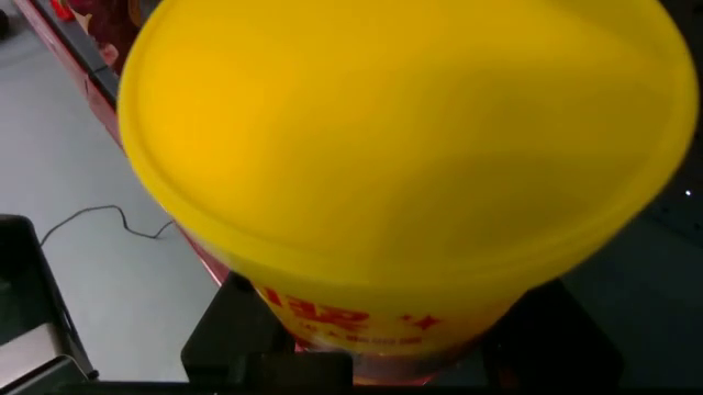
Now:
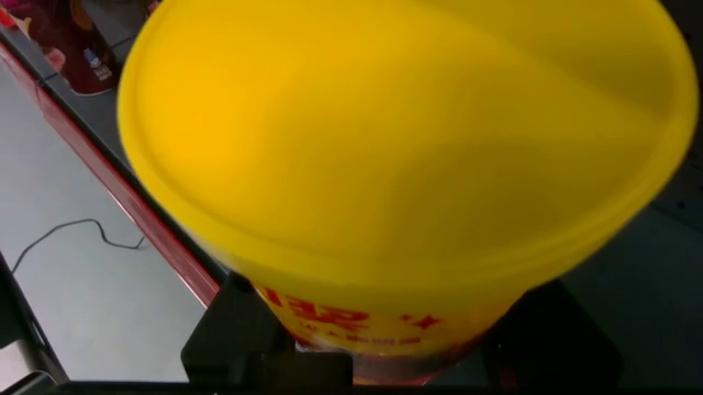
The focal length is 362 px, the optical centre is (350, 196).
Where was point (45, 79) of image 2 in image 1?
[95, 72]
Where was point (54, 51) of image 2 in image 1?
[109, 46]
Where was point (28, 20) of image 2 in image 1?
[88, 16]
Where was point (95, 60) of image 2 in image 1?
hidden
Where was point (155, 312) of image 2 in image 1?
[169, 303]
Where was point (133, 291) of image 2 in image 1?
[149, 280]
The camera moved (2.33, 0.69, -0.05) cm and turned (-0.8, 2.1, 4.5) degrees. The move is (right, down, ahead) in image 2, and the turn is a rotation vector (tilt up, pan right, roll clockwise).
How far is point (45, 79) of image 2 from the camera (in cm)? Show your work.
Same point in image 1: (95, 72)
Lens distortion: small
With the camera's turn undone = (95, 72) rotated by (0.8, -2.1, -4.5) degrees = (64, 84)
Shift in x = 64 - 45 = 19 px
Pixels from centre = 64 - 350 = -286 px
Depth = (focal length · move right - pixels from centre · move ahead) / shift = (362 · 2.33 - (-286) · (-0.05)) / 19 = (843.46 - 14.3) / 19 = 829.16 / 19 = 43.6 cm
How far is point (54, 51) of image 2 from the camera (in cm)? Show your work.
Same point in image 1: (109, 46)
Lens distortion: small
With the camera's turn undone = (109, 46) rotated by (0.8, -2.1, -4.5) degrees = (76, 57)
Shift in x = 76 - 54 = 22 px
Pixels from centre = 76 - 350 = -274 px
Depth = (focal length · move right - pixels from centre · move ahead) / shift = (362 · 2.33 - (-274) · (-0.05)) / 22 = (843.46 - 13.7) / 22 = 829.76 / 22 = 37.7 cm
